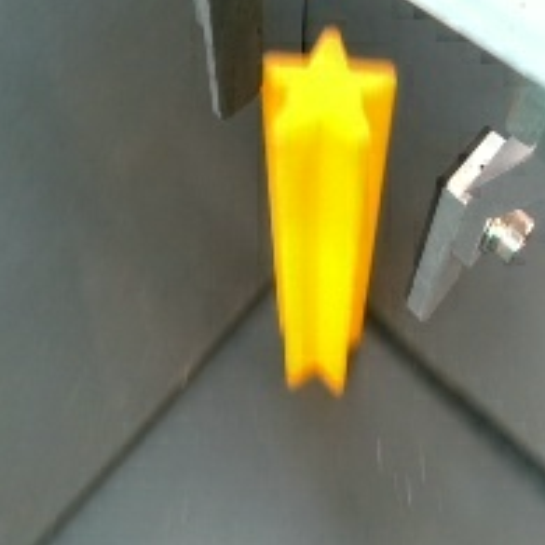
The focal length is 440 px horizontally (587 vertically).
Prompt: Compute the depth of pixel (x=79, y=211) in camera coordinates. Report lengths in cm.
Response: 24.2 centimetres.

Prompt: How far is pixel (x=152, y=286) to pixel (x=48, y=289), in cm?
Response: 5.4 centimetres.

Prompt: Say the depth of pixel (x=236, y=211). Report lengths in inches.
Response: 11.4 inches.

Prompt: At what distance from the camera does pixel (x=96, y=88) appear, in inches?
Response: 9.7 inches.

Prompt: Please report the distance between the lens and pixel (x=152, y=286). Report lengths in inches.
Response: 10.4 inches.

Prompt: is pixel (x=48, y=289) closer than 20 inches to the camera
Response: Yes.

